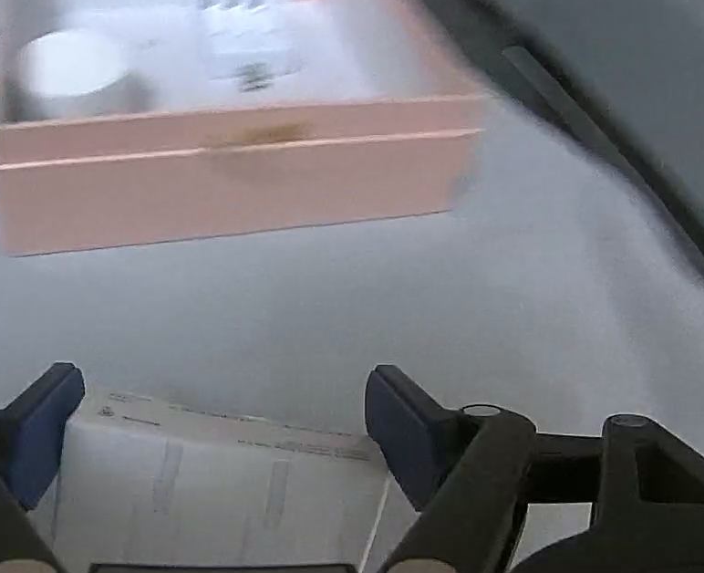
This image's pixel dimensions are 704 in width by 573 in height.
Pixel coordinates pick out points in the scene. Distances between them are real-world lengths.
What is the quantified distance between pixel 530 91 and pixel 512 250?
0.452ft

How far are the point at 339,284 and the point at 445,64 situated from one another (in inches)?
4.21

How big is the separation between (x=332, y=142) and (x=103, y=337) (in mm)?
117

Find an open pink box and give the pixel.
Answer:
(232, 94)

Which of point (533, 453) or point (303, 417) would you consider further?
point (303, 417)

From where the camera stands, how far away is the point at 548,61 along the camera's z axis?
39.5cm

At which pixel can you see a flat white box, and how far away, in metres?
[213, 477], 0.118 metres

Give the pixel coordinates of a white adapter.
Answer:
(245, 30)

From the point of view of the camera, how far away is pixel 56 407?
0.362 ft

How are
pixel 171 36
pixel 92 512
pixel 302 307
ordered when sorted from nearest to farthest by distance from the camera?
pixel 92 512
pixel 302 307
pixel 171 36

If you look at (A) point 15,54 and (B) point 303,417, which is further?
(A) point 15,54

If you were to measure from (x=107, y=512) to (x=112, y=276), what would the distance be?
0.163 metres

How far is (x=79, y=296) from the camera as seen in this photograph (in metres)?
0.253

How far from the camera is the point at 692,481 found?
0.260ft

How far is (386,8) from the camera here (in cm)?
33.1

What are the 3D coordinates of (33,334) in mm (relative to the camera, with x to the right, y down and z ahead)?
(-119, 20, 237)

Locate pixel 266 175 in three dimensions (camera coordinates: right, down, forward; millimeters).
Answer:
(-33, -43, 264)

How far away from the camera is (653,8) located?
0.314 m

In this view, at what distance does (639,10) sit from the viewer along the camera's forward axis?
32.3 cm

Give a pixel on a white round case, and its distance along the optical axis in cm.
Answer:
(77,76), 27.4 cm

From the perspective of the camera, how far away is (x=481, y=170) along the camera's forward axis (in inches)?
13.76
